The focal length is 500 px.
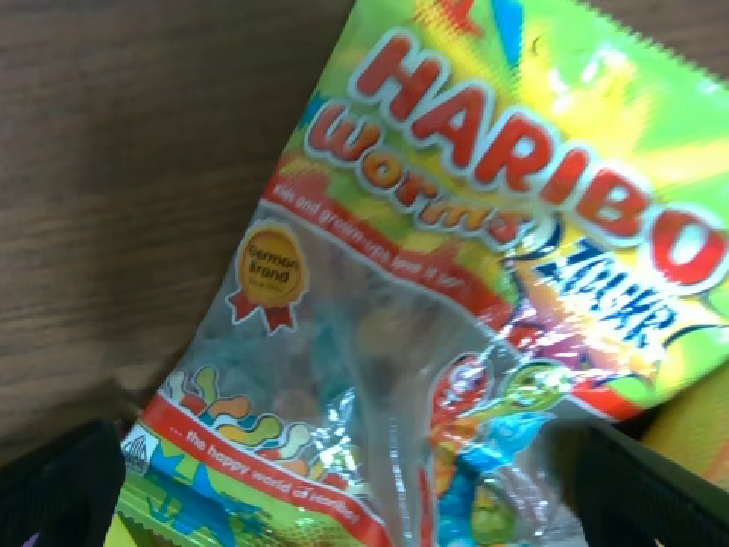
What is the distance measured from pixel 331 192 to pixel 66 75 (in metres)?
0.095

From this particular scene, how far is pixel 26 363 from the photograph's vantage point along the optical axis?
0.491 ft

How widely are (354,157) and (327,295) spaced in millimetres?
38

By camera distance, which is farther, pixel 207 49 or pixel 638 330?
pixel 207 49

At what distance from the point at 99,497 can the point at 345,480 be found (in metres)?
0.063

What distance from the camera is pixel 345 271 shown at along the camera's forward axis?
13.1 cm

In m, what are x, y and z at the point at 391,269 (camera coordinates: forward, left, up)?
(0.128, -0.007, 0.001)

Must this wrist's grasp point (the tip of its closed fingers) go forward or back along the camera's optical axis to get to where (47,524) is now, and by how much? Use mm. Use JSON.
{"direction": "back", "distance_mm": 18}

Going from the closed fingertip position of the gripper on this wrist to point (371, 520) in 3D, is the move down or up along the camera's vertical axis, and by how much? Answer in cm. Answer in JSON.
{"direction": "down", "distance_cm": 3.3}

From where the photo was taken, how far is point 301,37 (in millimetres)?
154

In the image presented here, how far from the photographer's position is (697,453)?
126mm

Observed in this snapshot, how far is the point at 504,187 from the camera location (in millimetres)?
129

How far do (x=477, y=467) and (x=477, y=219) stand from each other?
68mm

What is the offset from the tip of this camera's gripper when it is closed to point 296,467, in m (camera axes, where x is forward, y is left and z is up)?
(0.036, 0.013, -0.018)

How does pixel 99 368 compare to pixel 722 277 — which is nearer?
pixel 722 277

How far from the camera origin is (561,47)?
0.423 feet

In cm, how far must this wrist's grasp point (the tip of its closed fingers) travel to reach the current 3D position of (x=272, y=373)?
4.5

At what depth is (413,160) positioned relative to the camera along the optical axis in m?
0.132

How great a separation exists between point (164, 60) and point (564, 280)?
135 millimetres

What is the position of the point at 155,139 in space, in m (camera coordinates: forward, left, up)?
(0.151, 0.065, 0.042)

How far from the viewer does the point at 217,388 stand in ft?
0.447

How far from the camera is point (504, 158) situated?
13.0 cm

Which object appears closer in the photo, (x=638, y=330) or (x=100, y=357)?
(x=638, y=330)

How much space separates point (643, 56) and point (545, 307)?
0.223 ft

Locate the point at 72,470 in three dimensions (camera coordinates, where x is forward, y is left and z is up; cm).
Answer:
(8.0, 4.9, -3.3)
